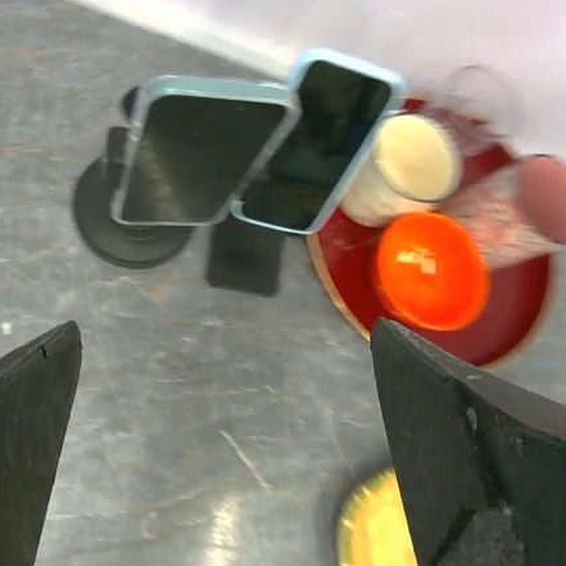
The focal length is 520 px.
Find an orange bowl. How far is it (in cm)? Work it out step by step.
Location: (430, 271)
Opposite edges: (430, 213), (430, 328)
Size in the image = 328 - 213 = 115 px
Actual size ≈ 10.9 cm
Distance = focal length * actual size / size in the image = 520 * 10.9 / 115 = 49.3 cm
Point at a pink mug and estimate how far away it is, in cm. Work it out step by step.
Location: (529, 209)
Opposite edges: (505, 169), (545, 253)
Size in the image = sqrt((545 - 505)^2 + (253 - 169)^2) = 93 px
Actual size ≈ 8.3 cm
Distance = focal length * actual size / size in the image = 520 * 8.3 / 93 = 46.4 cm
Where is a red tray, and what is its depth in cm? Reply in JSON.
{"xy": [343, 248], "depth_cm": 51.3}
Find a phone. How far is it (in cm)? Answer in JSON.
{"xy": [348, 93], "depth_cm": 34.0}
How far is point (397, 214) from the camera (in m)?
0.48
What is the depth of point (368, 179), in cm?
46.6
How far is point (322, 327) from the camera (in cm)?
49.5
